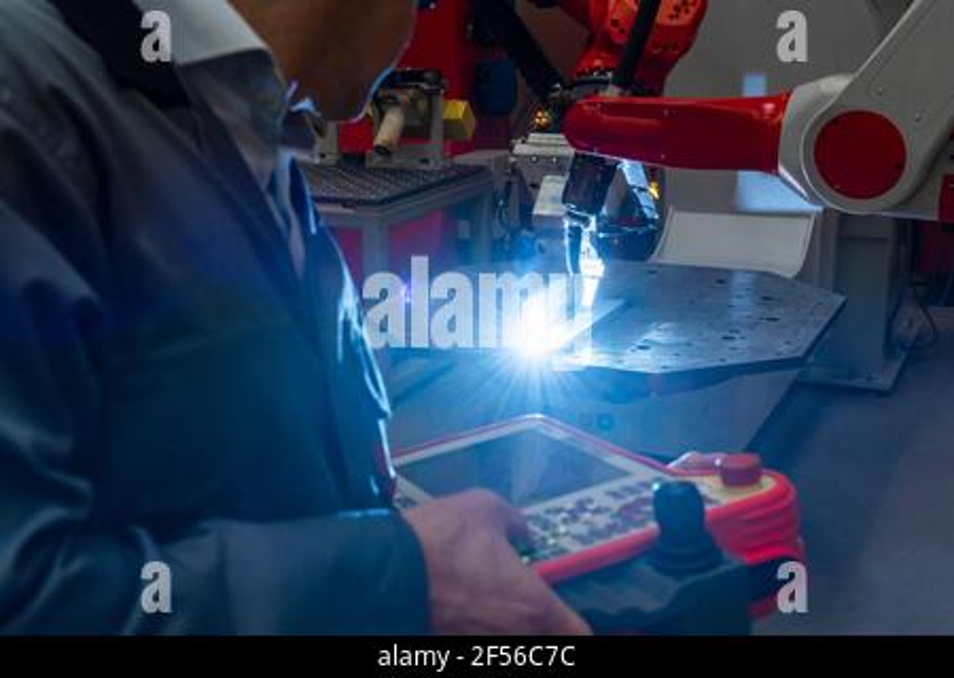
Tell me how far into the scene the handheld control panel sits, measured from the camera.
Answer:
Around 1.188 m.
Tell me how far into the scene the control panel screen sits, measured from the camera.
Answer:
Around 1.257 m.
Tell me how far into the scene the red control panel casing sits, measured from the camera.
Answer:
Around 1.180 m.
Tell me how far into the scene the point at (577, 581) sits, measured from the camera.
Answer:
Around 1.116 m.
